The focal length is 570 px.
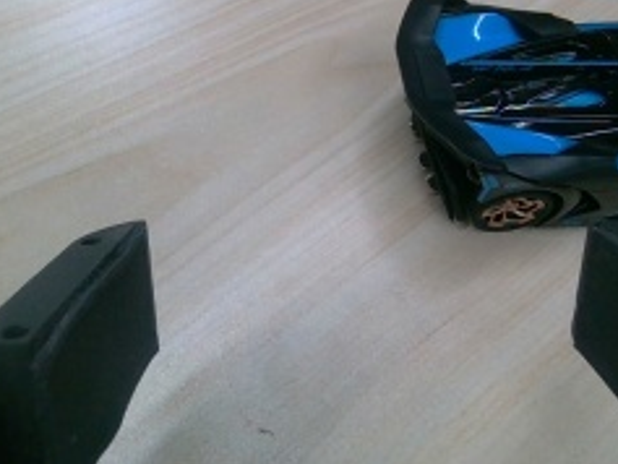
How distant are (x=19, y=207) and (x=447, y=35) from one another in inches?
4.99

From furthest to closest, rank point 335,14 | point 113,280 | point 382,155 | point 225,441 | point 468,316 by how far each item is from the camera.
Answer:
point 335,14 > point 382,155 > point 468,316 > point 225,441 > point 113,280

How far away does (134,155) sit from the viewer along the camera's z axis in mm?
163

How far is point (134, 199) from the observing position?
156 millimetres

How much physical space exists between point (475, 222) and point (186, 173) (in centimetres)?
8.3

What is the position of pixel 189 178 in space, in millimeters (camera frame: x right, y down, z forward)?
(-34, -15, 161)

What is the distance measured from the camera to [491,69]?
0.497 feet

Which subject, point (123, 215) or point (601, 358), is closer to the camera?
point (601, 358)

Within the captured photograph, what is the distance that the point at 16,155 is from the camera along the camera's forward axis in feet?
0.521

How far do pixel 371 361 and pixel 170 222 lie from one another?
2.54 inches

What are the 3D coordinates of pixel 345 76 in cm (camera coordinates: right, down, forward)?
(1.2, -5.2, 18.8)

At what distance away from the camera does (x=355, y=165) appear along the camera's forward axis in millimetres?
171

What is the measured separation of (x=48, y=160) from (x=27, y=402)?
112 mm

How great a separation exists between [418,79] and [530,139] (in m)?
0.033

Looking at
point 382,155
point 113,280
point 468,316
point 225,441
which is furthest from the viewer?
point 382,155

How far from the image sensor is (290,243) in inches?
6.10

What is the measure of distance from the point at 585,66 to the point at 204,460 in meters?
0.140

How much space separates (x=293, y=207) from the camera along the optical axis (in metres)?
0.161

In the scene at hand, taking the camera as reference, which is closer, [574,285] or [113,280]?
[113,280]

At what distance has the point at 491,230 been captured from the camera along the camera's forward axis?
0.534ft

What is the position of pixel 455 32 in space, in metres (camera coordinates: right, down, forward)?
(0.042, -0.057, 0.160)

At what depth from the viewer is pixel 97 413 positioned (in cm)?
7.5

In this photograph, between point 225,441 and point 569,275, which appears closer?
point 225,441
